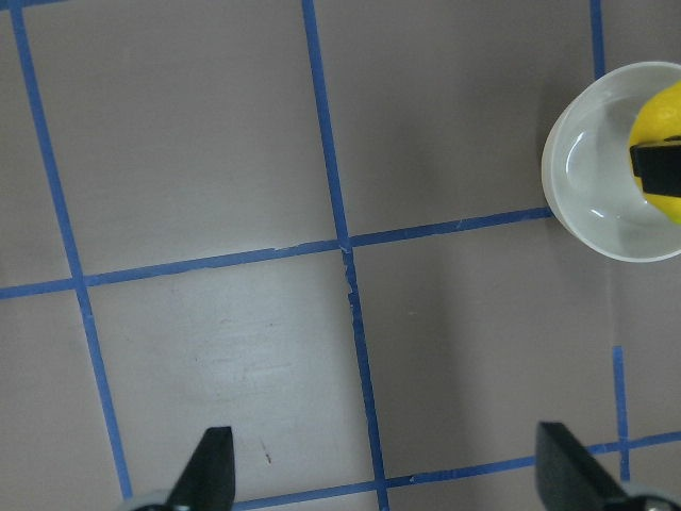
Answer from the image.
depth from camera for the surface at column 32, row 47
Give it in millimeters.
About 407 mm

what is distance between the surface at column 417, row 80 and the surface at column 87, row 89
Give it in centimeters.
About 27.9 cm

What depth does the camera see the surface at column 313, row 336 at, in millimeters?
About 453 mm

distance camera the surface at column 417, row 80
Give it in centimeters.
About 42.4 cm

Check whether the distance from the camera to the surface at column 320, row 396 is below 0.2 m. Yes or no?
No

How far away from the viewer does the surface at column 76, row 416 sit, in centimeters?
About 45.5 cm

